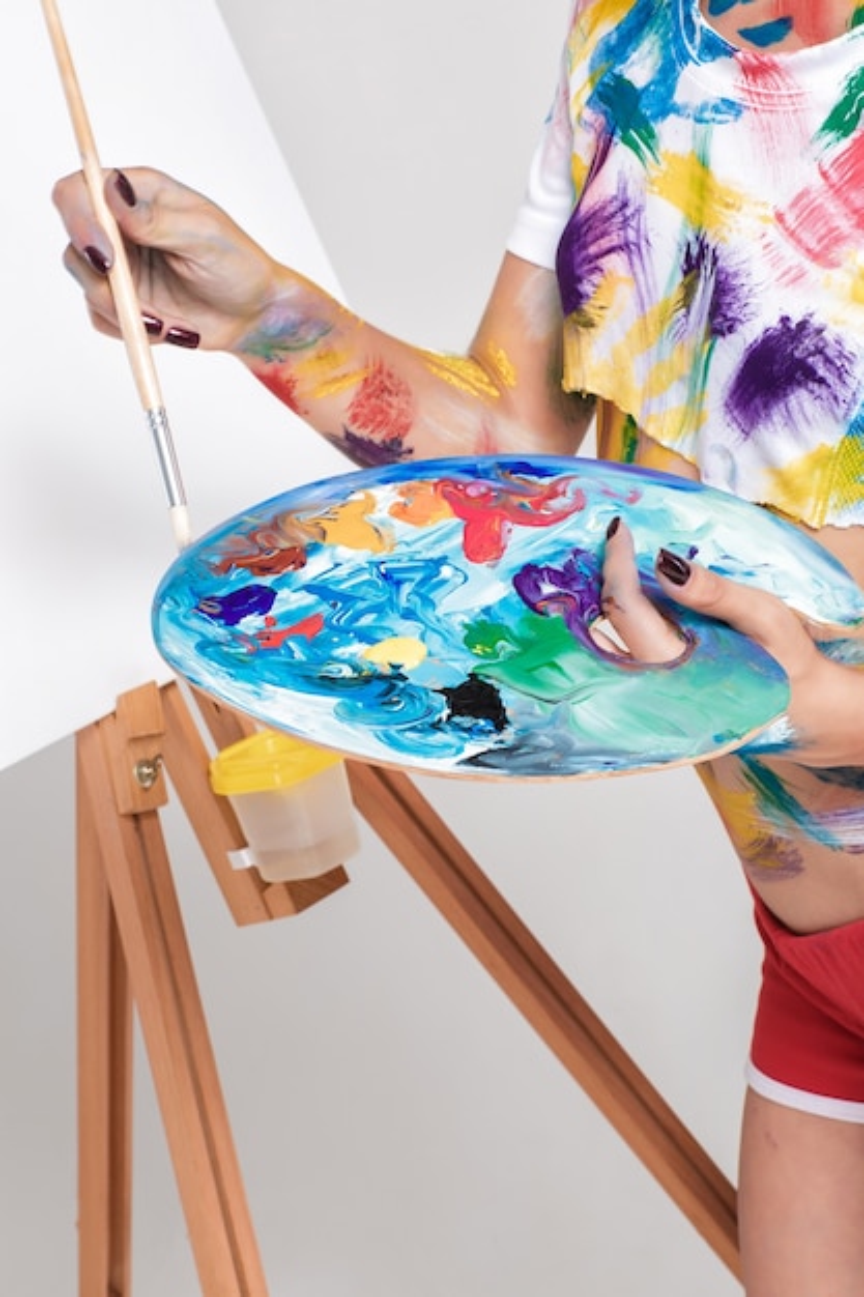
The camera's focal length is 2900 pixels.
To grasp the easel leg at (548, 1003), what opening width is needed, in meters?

0.04 m

